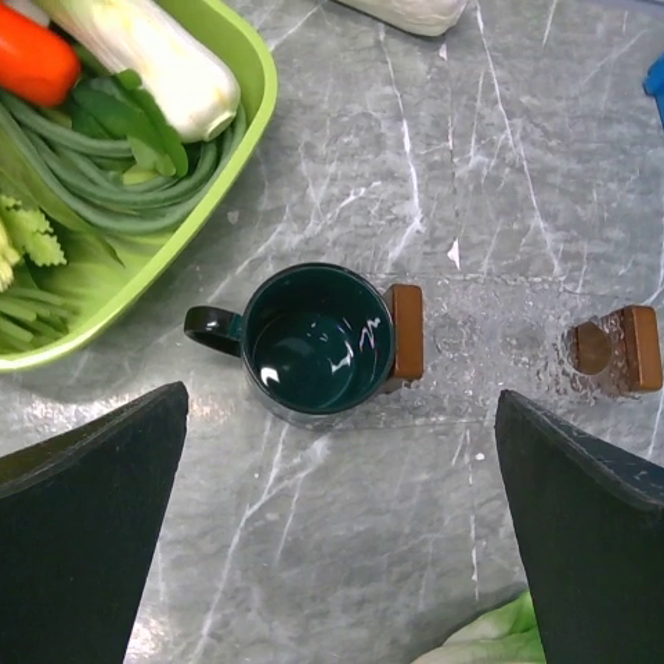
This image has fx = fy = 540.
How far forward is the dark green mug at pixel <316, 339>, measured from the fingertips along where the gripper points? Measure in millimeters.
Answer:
Approx. 161 millimeters.
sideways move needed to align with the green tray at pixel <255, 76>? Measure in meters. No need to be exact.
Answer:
Just about 0.07 meters to the left.
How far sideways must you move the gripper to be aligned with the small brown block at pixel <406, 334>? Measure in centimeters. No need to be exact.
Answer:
About 3 centimeters to the right, I think.
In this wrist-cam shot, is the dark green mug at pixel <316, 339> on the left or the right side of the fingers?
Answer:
Left.
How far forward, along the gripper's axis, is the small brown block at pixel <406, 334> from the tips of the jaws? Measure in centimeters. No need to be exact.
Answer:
The small brown block at pixel <406, 334> is 13 centimeters ahead.
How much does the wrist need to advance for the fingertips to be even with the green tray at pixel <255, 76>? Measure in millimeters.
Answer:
Roughly 281 millimeters ahead of the tips.
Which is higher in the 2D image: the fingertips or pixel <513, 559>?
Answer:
The fingertips are higher in the 2D image.
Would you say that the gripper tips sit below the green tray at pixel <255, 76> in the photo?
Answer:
Yes.
